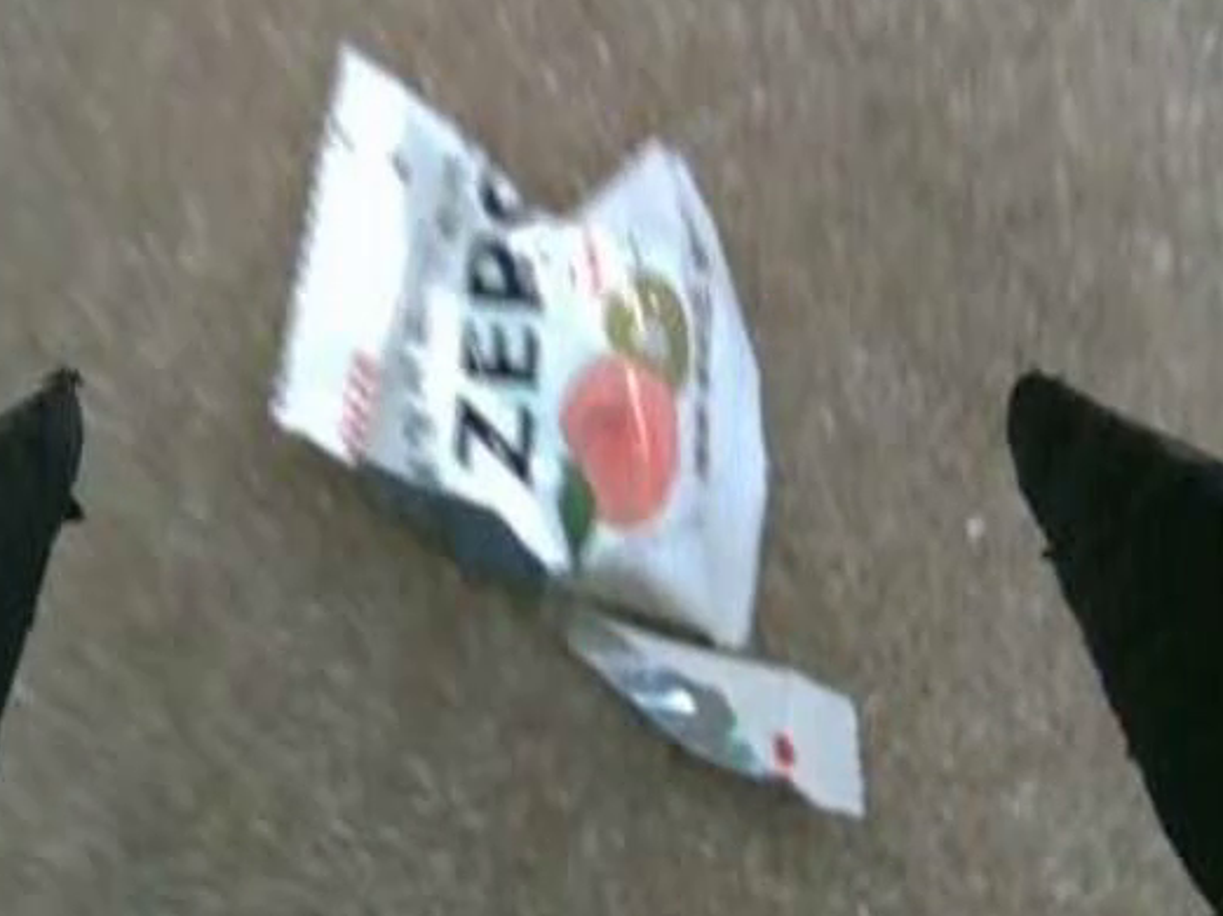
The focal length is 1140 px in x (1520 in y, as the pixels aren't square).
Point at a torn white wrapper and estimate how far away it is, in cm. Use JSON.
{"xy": [764, 722], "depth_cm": 18.4}
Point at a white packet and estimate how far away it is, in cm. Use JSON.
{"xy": [545, 381], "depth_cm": 19.0}
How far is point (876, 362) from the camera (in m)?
0.20
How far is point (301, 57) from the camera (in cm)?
22.2
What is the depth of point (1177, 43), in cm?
20.2
